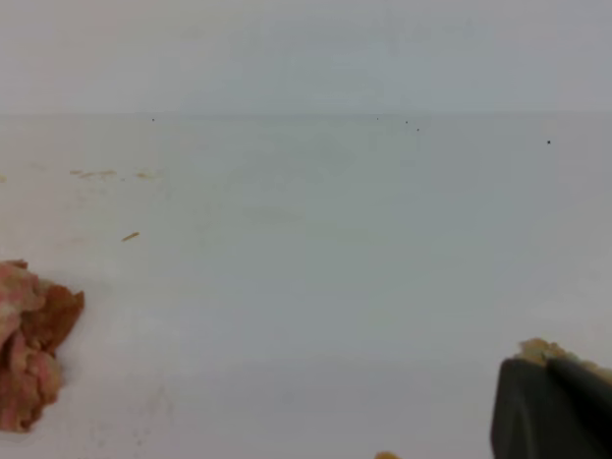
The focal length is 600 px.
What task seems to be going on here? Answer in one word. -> Wiping
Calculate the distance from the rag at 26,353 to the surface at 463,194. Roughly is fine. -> About 14 inches
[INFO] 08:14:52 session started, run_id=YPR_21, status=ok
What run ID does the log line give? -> YPR_21
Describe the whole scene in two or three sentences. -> A mostly bare, pale surface fills the view, with a few small marks and dark specks on it. A crumpled reddish-brown cloth-like item sits at the left edge. At the lower right there is a dark shape, probably part of the gripper, with something yellowish-tan beside it.
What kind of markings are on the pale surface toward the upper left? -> Small yellowish-brown streaks
